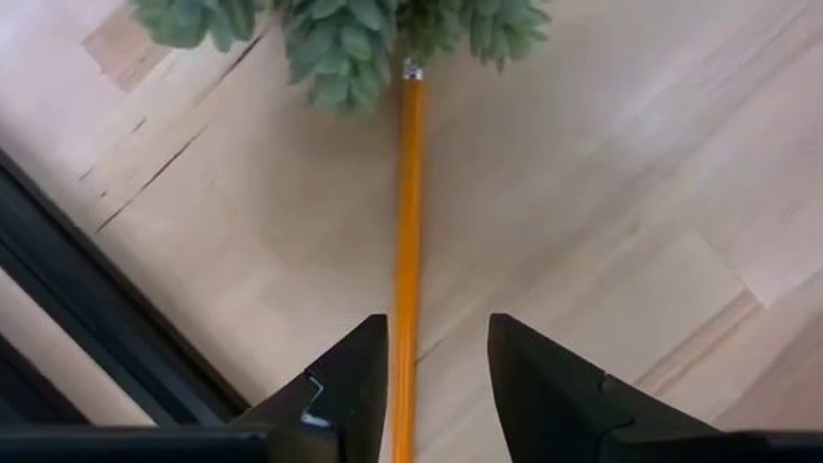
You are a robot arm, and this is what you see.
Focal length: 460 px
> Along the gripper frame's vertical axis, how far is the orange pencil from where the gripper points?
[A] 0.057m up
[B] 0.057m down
A
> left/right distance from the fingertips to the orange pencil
0.008m left
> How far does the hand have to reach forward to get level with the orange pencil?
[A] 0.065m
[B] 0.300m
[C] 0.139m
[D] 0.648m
A
